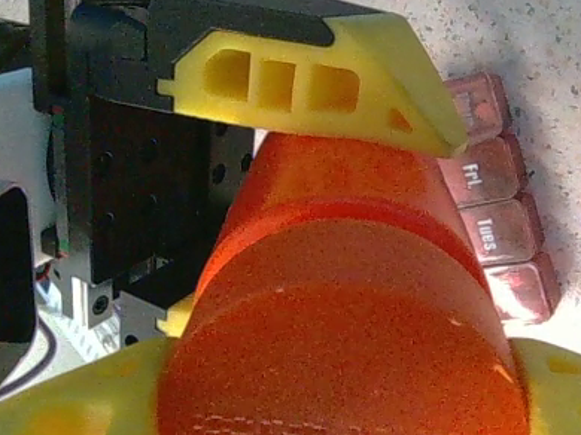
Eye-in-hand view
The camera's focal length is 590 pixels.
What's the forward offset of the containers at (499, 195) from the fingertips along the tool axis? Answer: around 15.6 cm
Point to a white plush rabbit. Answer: not found
